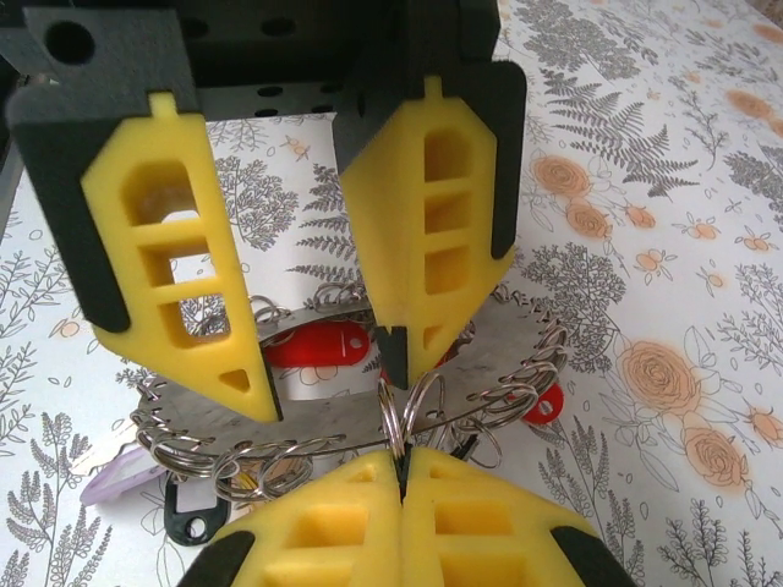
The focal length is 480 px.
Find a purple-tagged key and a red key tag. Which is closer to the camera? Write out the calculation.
Purple-tagged key: at (131, 470), depth ≈ 16.8 cm
Red key tag: at (327, 343), depth ≈ 21.6 cm
Depths: 16.8 < 21.6
Closer: purple-tagged key
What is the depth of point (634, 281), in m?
0.273
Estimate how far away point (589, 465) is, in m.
0.206
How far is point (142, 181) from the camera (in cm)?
7.9
